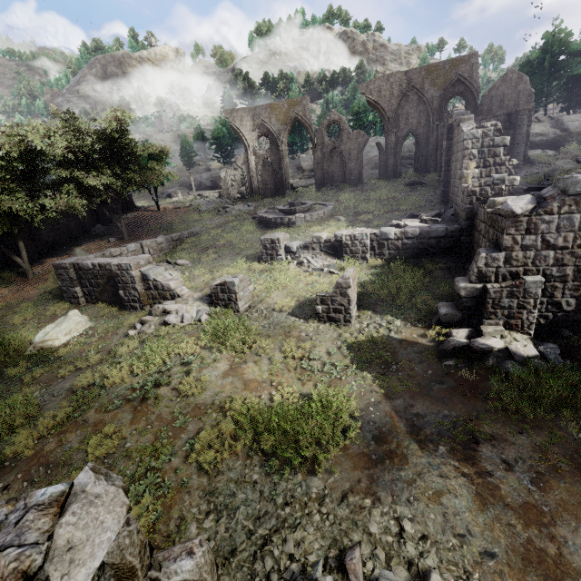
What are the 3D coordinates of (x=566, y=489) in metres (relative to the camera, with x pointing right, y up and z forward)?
(5.04, -3.64, 5.31)

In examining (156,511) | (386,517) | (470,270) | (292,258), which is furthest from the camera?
(292,258)

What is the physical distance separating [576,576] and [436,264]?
10642 millimetres

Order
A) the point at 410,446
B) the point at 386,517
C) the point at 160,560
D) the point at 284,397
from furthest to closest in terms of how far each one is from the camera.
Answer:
1. the point at 284,397
2. the point at 410,446
3. the point at 386,517
4. the point at 160,560

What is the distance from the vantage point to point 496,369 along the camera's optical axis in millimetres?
7652

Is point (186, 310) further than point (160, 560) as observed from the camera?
Yes

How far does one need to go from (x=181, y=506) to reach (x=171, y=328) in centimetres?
652

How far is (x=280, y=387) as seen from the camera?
27.4ft

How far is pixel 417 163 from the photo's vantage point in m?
30.9

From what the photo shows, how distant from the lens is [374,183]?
99.8 feet

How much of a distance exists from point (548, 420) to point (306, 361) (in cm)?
602

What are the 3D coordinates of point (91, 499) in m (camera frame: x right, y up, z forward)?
(-1.02, -1.08, 1.49)

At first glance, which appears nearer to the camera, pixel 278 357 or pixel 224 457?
pixel 224 457

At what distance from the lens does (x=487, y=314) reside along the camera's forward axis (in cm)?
884

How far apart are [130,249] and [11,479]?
49.7ft

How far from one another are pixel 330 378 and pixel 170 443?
4.58m

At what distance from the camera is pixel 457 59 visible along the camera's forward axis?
86.7 feet

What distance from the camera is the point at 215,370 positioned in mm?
8719

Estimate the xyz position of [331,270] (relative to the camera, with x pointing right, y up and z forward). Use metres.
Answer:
(2.03, 0.96, 14.27)

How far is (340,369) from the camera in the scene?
902cm

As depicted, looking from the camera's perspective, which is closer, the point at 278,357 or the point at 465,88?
the point at 278,357

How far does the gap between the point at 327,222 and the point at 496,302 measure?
1435cm

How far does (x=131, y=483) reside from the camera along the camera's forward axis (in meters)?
6.16
